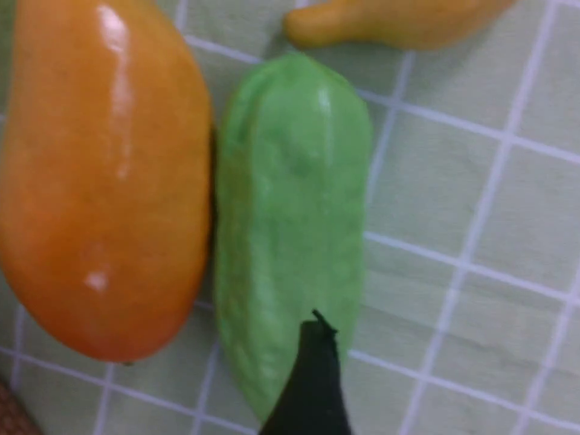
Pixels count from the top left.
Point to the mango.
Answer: (103, 182)
